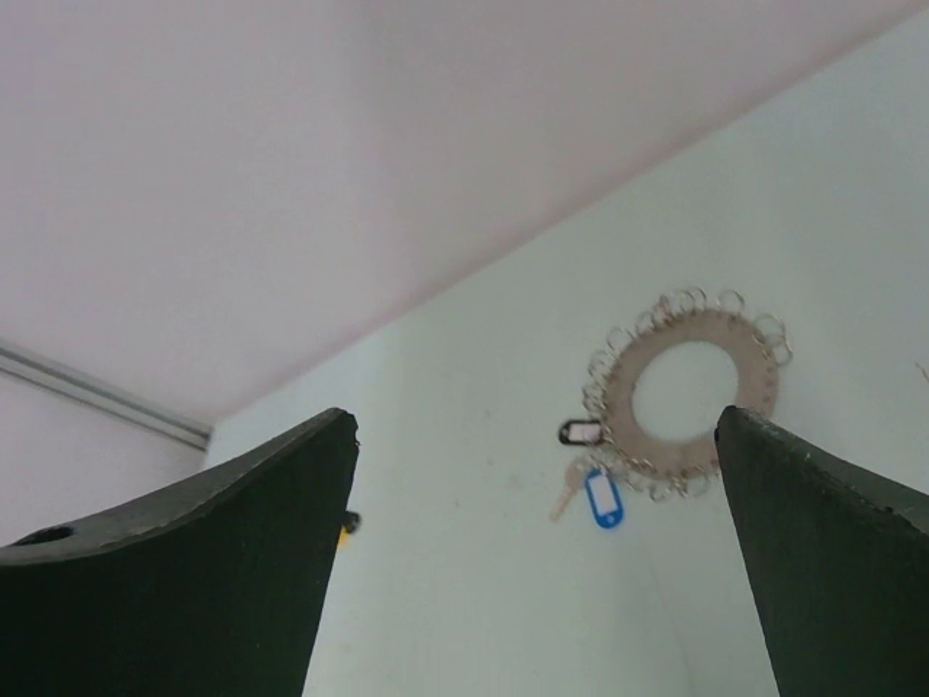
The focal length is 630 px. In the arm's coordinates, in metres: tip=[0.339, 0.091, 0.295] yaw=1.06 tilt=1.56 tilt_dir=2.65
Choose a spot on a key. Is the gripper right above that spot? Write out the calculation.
Key: at (574, 475)
Spot straight below the gripper: (865, 646)
Offset right in the picture ≈ -0.173 m
Offset up in the picture ≈ 0.146 m
Picture right, in the arm's axes = (cos(yaw), sin(yaw)) = (cos(1.06), sin(1.06)) = (0.489, 0.872)
Picture up, in the arm's axes = (-sin(yaw), cos(yaw)) = (-0.872, 0.489)
Move = offset right × picture right + offset up × picture up = -0.173 × (0.489, 0.872) + 0.146 × (-0.872, 0.489) = (-0.212, -0.079) m
Target = tip + move = (0.339, 0.091) + (-0.212, -0.079) = (0.127, 0.012) m
Distance to move = √((-0.212)² + (-0.079)²) = 0.226 m
Lined up (within 0.02 m)? 0.226 ≥ 0.02, so no
